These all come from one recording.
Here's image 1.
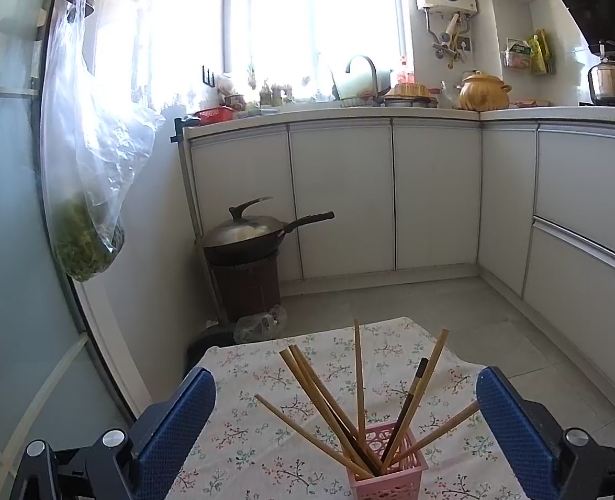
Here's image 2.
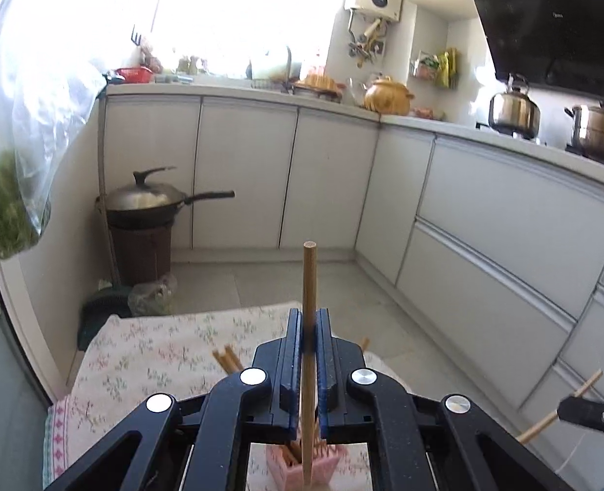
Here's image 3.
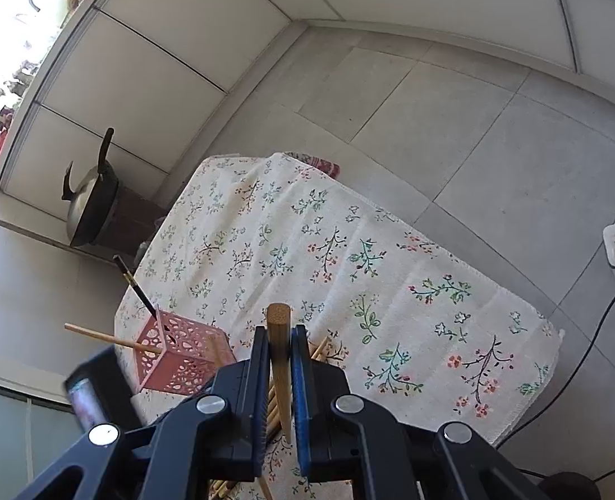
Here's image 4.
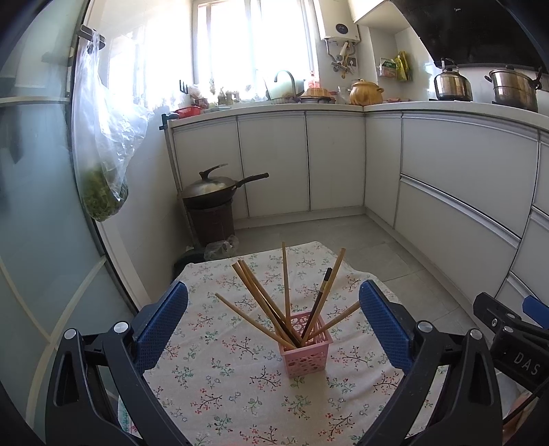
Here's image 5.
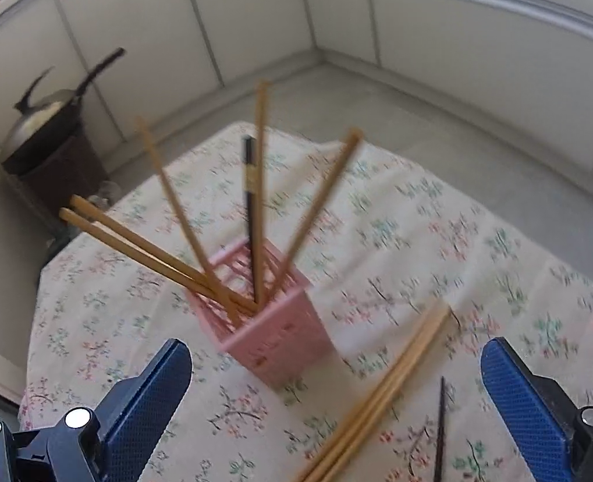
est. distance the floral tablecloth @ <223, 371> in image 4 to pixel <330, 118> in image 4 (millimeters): 1305
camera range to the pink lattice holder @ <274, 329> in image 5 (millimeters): 239
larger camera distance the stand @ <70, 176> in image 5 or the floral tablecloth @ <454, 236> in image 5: stand
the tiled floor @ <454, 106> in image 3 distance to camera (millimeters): 638
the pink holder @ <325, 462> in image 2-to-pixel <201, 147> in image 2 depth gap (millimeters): 836
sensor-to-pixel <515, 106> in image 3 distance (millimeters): 539
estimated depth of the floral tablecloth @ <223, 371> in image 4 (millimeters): 314
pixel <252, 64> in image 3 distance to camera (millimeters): 1211
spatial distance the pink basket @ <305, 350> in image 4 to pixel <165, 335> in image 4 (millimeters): 240
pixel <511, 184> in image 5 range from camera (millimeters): 705
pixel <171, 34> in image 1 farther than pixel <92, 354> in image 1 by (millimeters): 543
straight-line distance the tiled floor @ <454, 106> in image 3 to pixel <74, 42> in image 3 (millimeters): 1196
